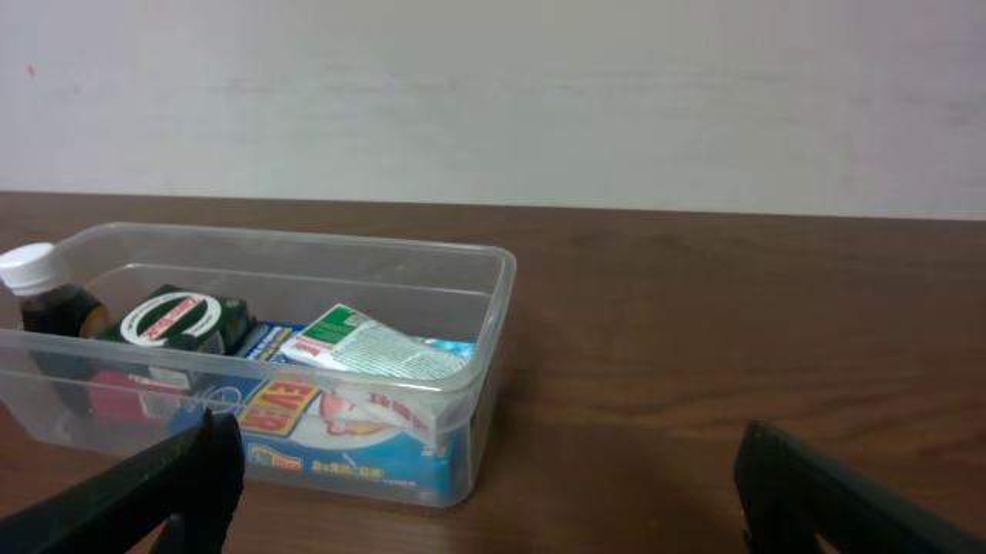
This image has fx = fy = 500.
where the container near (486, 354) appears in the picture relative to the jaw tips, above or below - Above.
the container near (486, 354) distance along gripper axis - 5 in.
